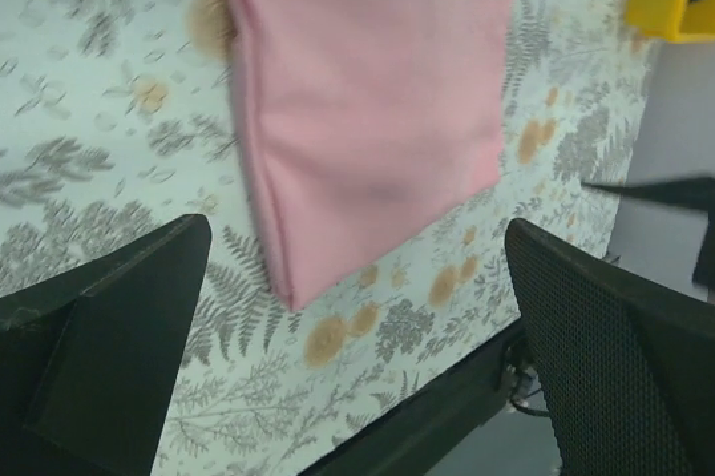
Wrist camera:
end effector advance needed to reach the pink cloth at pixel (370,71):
15.6 cm
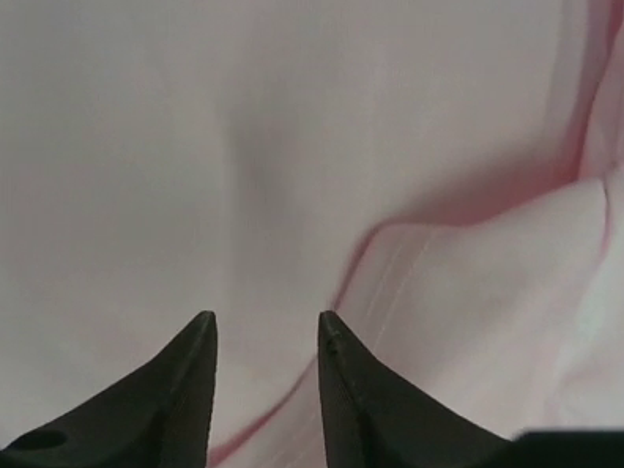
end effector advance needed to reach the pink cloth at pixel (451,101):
6.8 cm
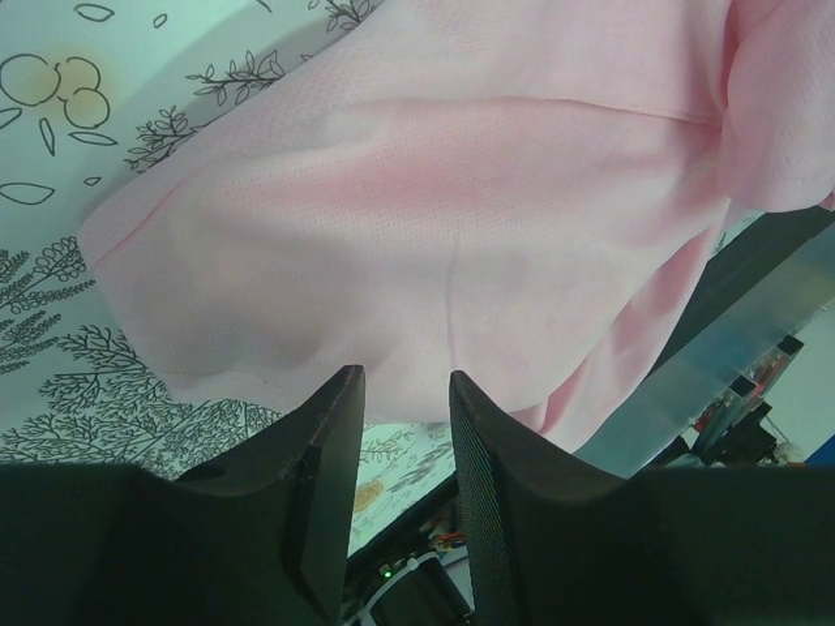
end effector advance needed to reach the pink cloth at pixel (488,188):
5.2 cm
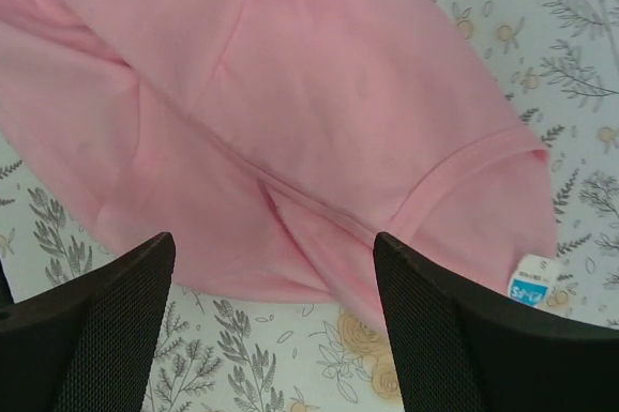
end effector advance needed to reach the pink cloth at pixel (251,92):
10.7 cm
